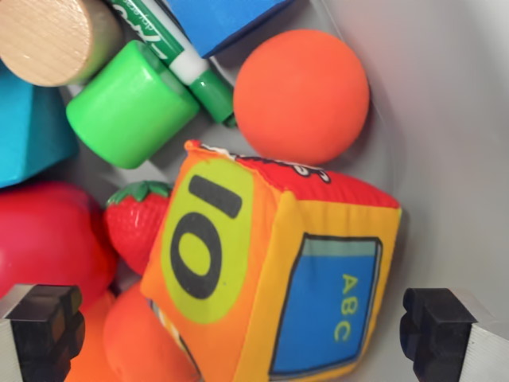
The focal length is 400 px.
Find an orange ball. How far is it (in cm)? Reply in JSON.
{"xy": [301, 99], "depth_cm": 15.9}
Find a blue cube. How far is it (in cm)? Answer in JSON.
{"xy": [212, 24], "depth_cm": 16.3}
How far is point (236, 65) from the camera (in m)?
0.207
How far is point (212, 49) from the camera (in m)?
0.173
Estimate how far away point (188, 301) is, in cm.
15.4
